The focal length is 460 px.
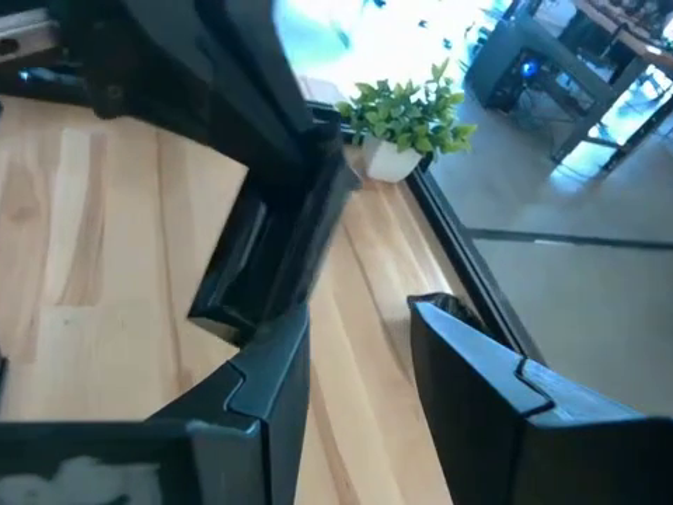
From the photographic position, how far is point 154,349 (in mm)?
369

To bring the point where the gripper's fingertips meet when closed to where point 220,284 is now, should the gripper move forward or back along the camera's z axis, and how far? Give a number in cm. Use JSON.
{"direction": "forward", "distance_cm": 3.3}

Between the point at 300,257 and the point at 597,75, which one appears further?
the point at 597,75

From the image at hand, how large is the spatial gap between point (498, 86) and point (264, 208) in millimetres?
3782

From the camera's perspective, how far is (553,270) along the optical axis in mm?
2306

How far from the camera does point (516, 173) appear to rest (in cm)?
292.3

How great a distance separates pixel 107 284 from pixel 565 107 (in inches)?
152.03

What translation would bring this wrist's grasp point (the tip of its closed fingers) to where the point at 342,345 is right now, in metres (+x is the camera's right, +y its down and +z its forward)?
(-0.003, 0.072, 0.334)

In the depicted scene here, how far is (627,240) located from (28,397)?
324.9 centimetres

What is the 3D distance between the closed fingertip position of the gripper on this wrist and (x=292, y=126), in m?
0.07

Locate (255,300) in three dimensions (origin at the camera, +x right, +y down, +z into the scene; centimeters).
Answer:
(-2.4, 1.4, 13.6)

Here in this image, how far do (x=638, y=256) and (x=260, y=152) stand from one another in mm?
3199

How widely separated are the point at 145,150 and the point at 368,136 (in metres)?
0.29

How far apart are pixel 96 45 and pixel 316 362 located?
334 millimetres

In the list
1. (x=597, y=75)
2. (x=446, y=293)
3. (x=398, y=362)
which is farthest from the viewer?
(x=597, y=75)

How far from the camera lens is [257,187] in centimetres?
15.0

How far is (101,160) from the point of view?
48.6 centimetres

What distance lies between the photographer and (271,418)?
6.0 centimetres

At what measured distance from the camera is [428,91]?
1.952 feet

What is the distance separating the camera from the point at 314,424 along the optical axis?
1.239 feet

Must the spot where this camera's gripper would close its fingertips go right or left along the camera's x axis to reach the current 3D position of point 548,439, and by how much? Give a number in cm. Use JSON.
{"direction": "right", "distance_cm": 1.8}

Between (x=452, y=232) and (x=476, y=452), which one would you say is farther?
(x=452, y=232)

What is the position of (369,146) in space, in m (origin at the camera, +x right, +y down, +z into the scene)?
(0.045, -0.147, 0.633)

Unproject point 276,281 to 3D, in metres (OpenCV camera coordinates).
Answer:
(-0.017, 0.008, 0.132)

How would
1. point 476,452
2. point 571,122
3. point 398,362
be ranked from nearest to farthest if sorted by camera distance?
point 476,452 < point 398,362 < point 571,122

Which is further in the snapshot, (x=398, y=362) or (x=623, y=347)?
(x=623, y=347)

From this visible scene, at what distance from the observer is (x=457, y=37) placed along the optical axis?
13.093 feet
